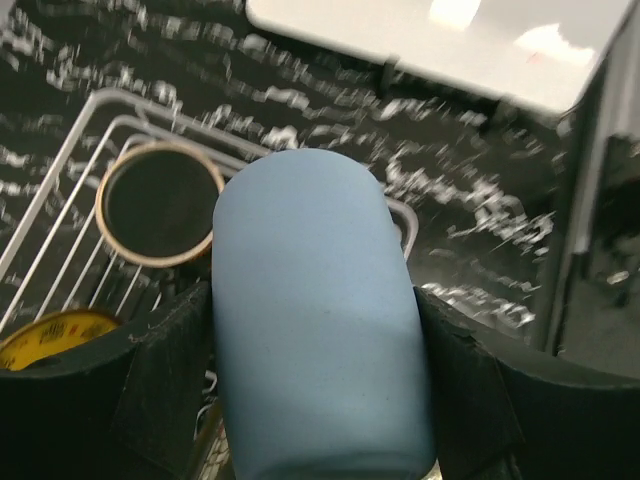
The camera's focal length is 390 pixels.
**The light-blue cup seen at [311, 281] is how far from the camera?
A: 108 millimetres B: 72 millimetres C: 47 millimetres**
A

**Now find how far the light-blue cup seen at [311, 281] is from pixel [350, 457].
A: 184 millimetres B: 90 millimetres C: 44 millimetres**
C

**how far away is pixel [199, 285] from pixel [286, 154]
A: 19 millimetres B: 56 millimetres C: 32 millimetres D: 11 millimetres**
B

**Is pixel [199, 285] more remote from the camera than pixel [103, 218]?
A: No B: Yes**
A

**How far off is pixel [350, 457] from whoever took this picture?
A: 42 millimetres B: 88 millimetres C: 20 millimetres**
B

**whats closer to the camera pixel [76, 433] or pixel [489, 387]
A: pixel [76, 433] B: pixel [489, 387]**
A

